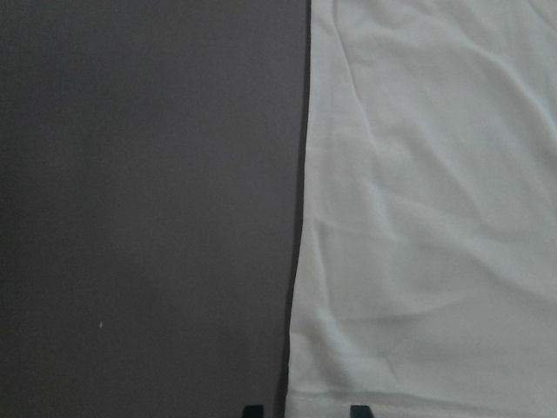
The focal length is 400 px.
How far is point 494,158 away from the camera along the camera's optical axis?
7.33 inches

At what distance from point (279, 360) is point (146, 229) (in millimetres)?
78

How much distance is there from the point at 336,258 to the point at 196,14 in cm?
12.7

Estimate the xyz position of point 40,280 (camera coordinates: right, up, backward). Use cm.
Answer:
(-9.8, -2.8, -16.5)

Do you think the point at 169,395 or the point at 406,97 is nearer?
the point at 169,395

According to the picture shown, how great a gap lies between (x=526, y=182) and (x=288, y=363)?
13.5 centimetres

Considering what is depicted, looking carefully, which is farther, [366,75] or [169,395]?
[366,75]

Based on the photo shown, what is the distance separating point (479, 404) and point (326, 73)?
0.159m

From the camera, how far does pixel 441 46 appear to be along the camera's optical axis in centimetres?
19.1

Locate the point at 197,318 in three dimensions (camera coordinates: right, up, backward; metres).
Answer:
(-0.034, -0.044, -0.168)

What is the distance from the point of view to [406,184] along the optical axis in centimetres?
18.2

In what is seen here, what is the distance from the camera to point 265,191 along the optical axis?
17.7cm

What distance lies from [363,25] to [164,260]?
0.141m

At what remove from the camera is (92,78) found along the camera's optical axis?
0.583 ft

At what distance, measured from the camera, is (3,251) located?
166 mm

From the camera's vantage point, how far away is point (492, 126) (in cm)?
18.8

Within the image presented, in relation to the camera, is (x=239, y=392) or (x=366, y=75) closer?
(x=239, y=392)

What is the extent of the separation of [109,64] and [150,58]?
18 millimetres

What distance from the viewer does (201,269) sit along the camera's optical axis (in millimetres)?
171

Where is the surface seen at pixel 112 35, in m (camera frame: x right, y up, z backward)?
(-0.074, 0.079, -0.181)

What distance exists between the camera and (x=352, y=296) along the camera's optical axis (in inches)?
6.81
